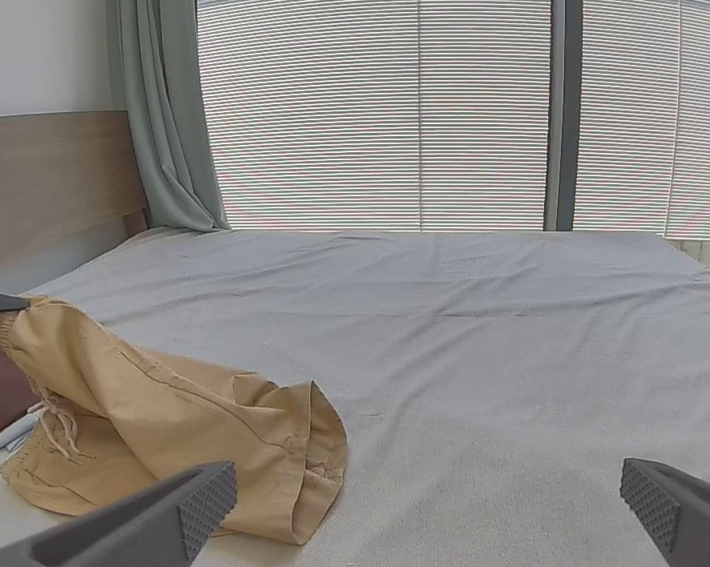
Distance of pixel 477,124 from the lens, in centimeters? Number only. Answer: 140.5
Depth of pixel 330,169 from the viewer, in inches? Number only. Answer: 60.6
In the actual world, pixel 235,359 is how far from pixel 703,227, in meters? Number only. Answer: 1.660
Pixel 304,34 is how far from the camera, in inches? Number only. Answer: 54.5
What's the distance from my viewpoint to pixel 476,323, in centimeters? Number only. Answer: 75.2
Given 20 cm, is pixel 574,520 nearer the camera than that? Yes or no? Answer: No.
